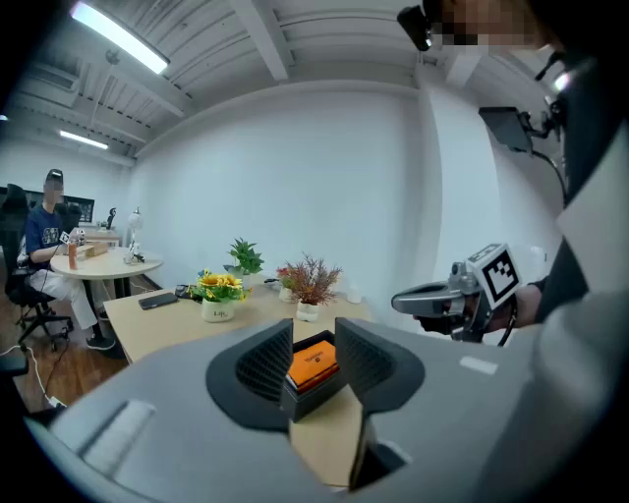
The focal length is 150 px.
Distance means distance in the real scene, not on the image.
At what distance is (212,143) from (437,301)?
2215 millimetres

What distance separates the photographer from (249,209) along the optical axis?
1208mm

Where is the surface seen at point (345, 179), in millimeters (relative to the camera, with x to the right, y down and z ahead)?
(234, -535, 1050)

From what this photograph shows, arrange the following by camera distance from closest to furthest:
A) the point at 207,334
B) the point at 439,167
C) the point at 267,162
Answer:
the point at 207,334
the point at 439,167
the point at 267,162

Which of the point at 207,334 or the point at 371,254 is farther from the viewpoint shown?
the point at 371,254

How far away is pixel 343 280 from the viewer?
1.076 m

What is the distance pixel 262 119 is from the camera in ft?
3.891

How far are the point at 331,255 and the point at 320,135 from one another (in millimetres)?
1018

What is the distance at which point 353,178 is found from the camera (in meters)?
1.039

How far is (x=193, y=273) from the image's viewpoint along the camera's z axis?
4.467 feet

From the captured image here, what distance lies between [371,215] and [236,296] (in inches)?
38.68

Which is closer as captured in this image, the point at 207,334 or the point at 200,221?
the point at 207,334

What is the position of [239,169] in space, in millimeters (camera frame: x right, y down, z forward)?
(-720, -770, 1233)

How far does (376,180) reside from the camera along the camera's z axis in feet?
3.306

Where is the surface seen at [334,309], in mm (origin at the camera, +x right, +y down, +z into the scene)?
(109, 328, 768)

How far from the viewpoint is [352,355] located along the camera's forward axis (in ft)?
0.267

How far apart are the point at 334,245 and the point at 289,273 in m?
0.477

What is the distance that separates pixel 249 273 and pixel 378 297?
912mm

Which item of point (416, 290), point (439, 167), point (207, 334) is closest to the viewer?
point (416, 290)

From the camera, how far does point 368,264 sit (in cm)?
104.7

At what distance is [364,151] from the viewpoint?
100.9cm

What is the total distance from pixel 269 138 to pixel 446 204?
151.3 cm

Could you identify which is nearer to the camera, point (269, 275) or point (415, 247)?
point (415, 247)
